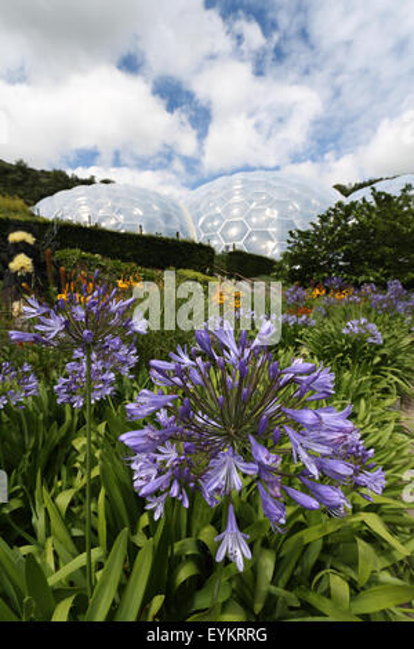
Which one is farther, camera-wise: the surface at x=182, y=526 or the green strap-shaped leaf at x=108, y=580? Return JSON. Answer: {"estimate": "surface at x=182, y=526"}
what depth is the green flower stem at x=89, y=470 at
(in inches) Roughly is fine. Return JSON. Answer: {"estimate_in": 19}
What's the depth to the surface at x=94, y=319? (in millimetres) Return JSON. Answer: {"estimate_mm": 589}
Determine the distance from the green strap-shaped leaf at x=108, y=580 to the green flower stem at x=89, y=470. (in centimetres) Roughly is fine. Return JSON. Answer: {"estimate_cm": 17}
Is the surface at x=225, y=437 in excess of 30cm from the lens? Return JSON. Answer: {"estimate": true}
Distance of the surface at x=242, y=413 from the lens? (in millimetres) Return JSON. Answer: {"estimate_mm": 442}
